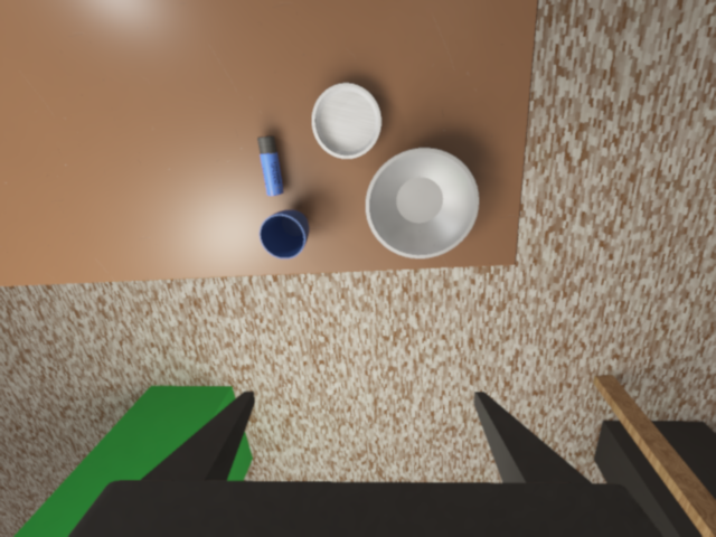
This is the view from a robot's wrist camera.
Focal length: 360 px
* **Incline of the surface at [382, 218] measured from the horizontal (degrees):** 44°
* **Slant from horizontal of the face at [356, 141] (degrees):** 1°
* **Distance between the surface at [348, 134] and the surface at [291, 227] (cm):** 14 centimeters
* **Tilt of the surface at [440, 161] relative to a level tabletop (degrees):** 49°
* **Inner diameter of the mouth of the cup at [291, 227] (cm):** 5 centimeters
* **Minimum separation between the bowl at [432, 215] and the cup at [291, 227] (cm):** 8 centimeters
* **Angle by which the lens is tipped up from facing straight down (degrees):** 24°
